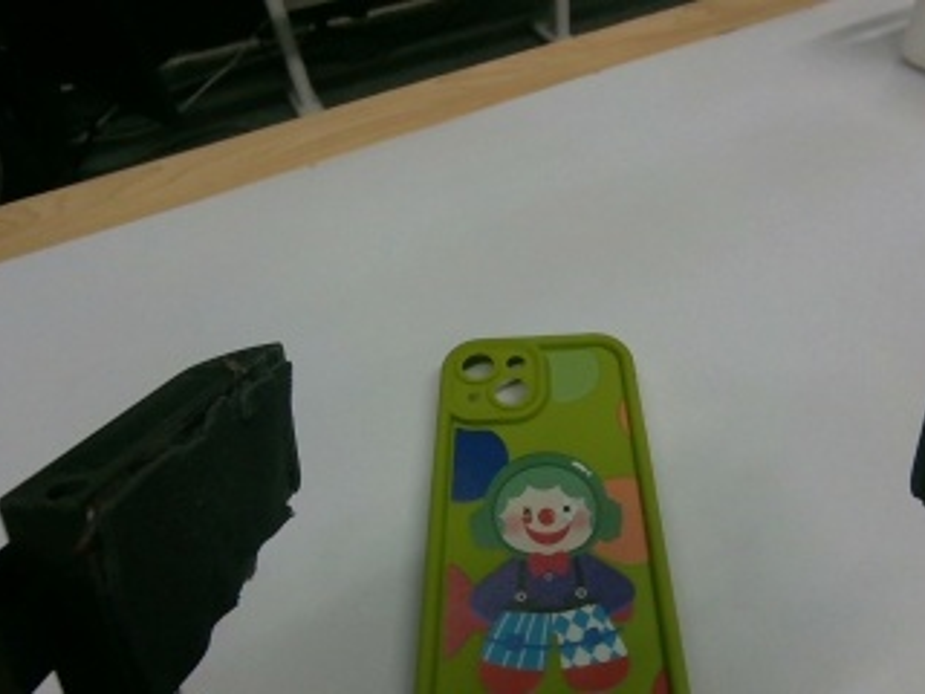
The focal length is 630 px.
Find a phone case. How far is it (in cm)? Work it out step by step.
Pixel: (547, 597)
Edges: (432, 514), (657, 514)
Size in pixels = 657 − 432 = 225 px
True size ≈ 7.3 cm
Depth = focal length × true size ÷ size in pixels = 630 × 7.3 ÷ 225 = 20.4 cm
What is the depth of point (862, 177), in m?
0.338
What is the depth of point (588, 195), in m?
0.336
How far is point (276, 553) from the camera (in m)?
0.211
